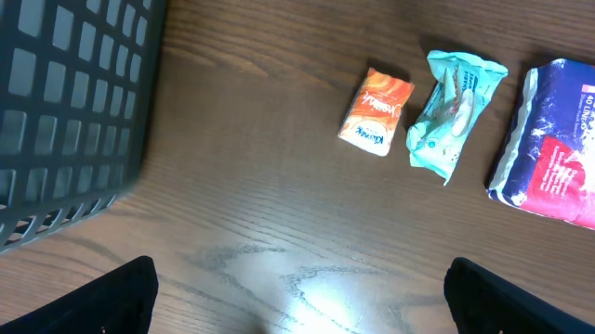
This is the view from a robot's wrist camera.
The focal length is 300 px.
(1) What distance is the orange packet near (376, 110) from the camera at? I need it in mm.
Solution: 284 mm
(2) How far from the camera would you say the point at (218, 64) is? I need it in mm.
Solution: 334 mm
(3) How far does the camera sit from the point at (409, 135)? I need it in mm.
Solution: 282 mm
